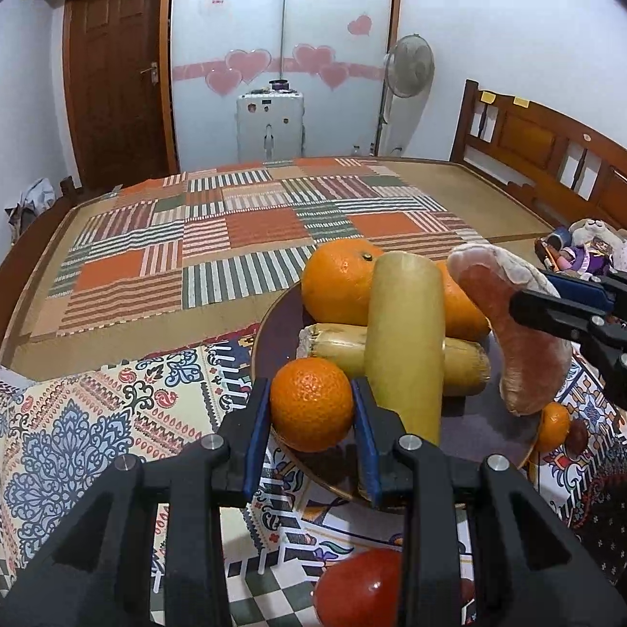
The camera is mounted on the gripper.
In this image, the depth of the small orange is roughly 4 inches.
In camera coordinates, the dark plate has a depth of 7 inches.
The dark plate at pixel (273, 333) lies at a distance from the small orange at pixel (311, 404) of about 4 inches.
